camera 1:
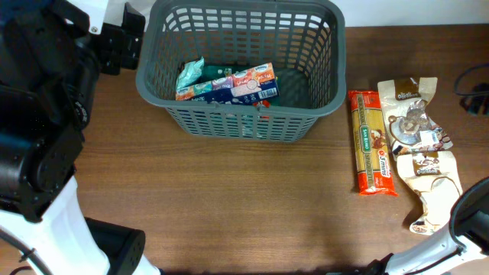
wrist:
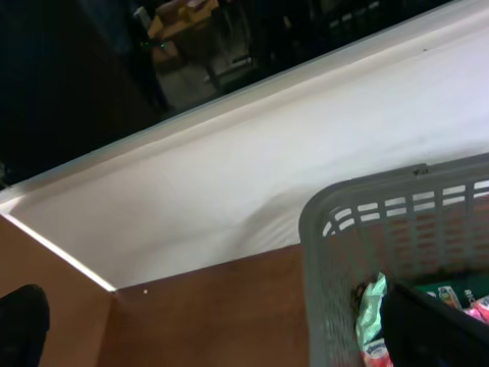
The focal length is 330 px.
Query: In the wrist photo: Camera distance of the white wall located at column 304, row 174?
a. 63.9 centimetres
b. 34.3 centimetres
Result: a
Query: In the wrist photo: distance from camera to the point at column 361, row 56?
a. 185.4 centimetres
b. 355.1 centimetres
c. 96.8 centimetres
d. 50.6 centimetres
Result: d
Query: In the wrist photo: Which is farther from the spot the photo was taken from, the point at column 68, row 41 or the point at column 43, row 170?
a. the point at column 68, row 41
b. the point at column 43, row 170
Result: b
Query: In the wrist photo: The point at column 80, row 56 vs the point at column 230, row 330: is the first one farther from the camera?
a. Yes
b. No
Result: b
